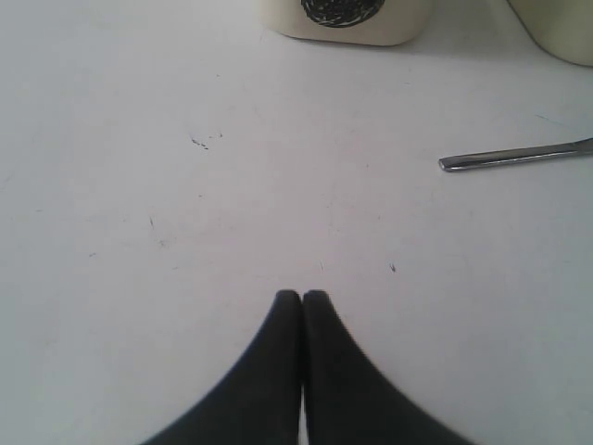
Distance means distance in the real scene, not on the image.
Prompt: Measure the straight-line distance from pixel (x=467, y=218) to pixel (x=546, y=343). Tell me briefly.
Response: Approximately 0.083 meters.

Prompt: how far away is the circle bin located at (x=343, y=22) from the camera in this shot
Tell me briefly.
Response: Roughly 0.382 meters from the viewpoint.

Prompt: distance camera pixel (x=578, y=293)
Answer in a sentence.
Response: I'd estimate 0.255 meters.

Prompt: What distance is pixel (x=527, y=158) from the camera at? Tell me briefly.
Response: About 0.329 meters from the camera.

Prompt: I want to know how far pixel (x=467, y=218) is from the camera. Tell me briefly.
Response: Estimated at 0.285 meters.

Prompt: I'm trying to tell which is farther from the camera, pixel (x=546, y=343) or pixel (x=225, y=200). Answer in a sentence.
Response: I'd go with pixel (x=225, y=200).

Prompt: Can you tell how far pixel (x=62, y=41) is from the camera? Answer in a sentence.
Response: It's about 0.370 meters away.

